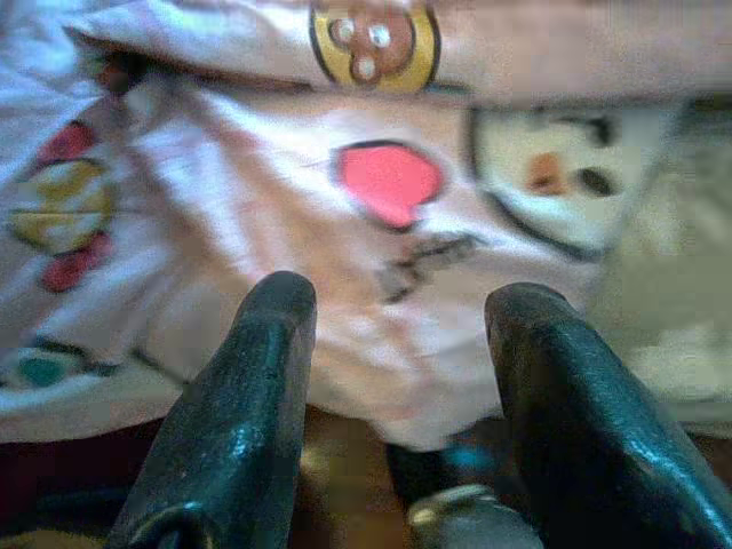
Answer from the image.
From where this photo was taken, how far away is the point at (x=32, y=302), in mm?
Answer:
304 mm
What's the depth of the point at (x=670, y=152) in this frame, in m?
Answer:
0.280 m
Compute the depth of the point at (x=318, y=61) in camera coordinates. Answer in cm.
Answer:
25.6 cm
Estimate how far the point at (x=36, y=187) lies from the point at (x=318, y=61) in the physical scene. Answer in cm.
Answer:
20.6 cm
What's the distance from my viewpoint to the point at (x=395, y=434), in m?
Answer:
0.287 m
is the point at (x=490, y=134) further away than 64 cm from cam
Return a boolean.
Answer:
False
